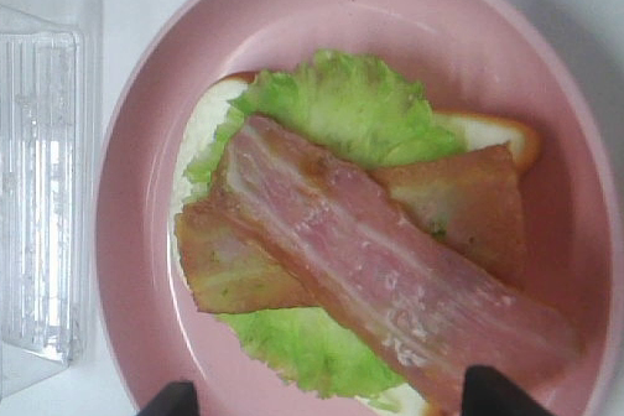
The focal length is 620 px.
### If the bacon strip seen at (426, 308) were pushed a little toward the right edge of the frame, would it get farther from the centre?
yes

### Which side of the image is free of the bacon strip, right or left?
left

